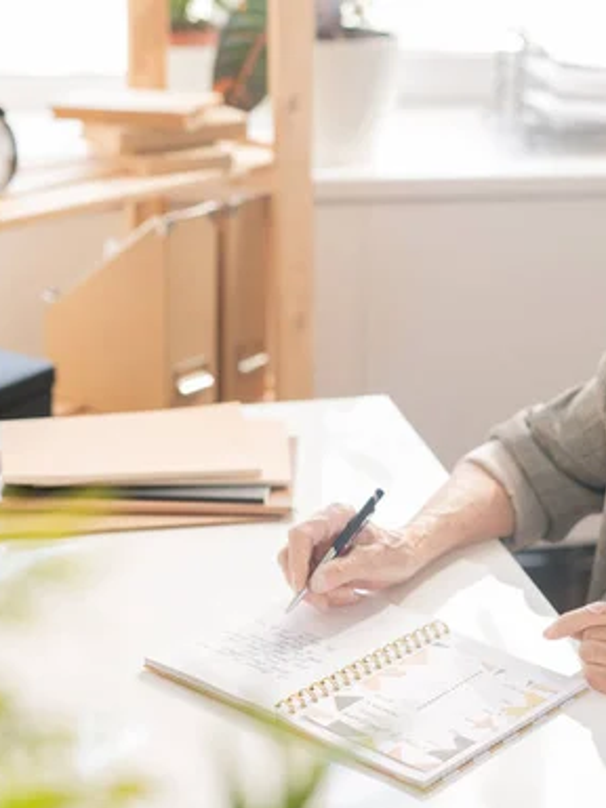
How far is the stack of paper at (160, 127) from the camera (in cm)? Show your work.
Edges: (52, 114), (246, 114)
Real span ≈ 27.2 cm
Apparent span = 246 − 52 = 194 px
Focal length ≈ 1620 px
Depth = focal length × real span / apparent span = 1620 × 27.2 / 194 = 227.1 cm
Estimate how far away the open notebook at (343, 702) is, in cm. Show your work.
Edges: (146, 663), (583, 688)
Real span ≈ 34.9 cm
Apparent span = √((583 − 146)² + (688 − 663)²) = 438 px
Depth = focal length × real span / apparent span = 1620 × 34.9 / 438 = 129.1 cm
